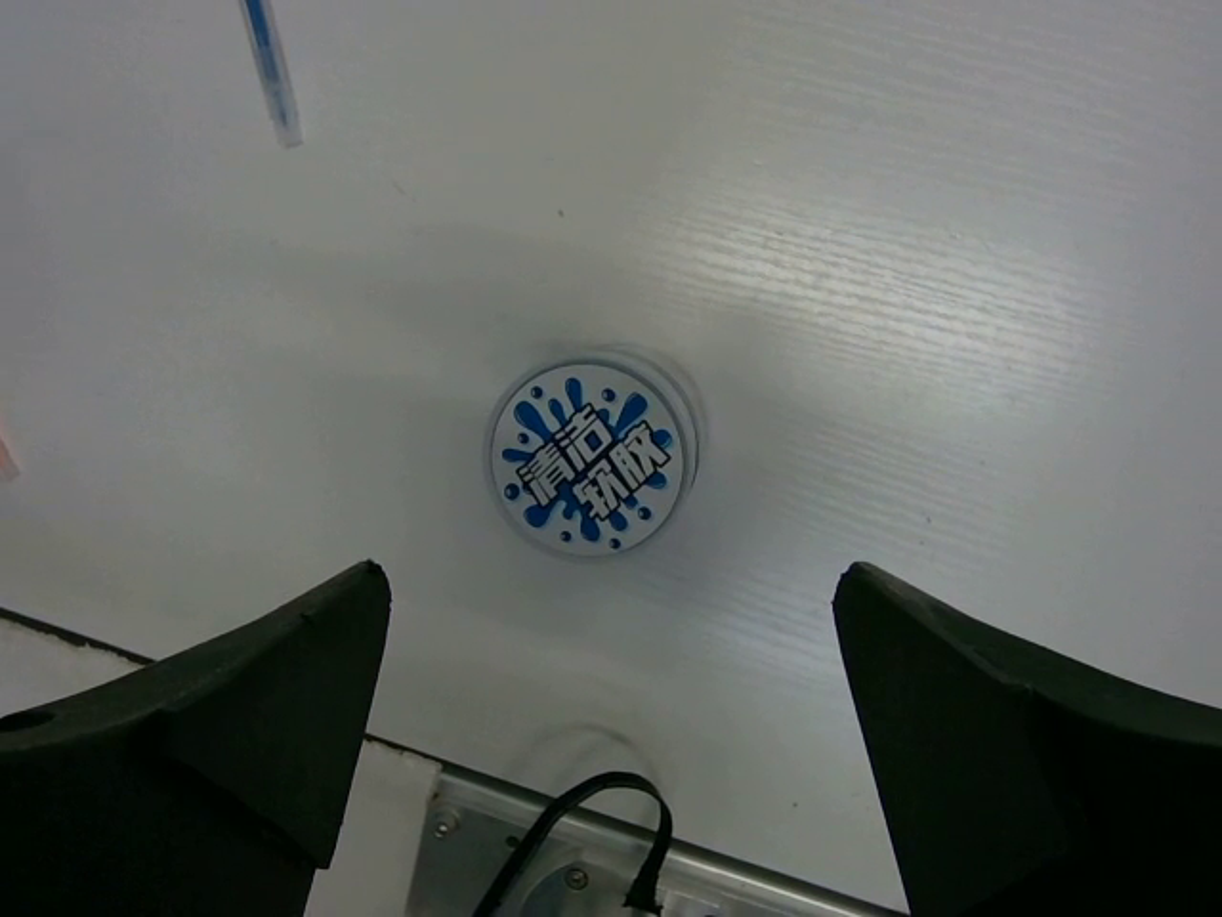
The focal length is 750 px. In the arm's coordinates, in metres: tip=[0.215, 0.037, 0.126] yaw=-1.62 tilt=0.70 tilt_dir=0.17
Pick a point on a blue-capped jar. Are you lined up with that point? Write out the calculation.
Blue-capped jar: at (596, 434)
Spot straight below the gripper: (658, 497)
Gap right in the picture ≈ -0.018 m
Gap up in the picture ≈ 0.018 m
Picture right, in the arm's axes = (cos(yaw), sin(yaw)) = (cos(-1.62), sin(-1.62)) = (-0.049, -0.999)
Picture up, in the arm's axes = (-sin(yaw), cos(yaw)) = (0.999, -0.049)
Move = gap right * picture right + gap up * picture up = -0.018 * (-0.049, -0.999) + 0.018 * (0.999, -0.049) = (0.019, 0.017) m
Target = tip + move = (0.215, 0.037) + (0.019, 0.017) = (0.234, 0.054) m
Length of the move = sqrt(0.019^2 + 0.017^2) = 0.025 m
Lined up (within 0.02 m)? 0.025 >= 0.02, so no
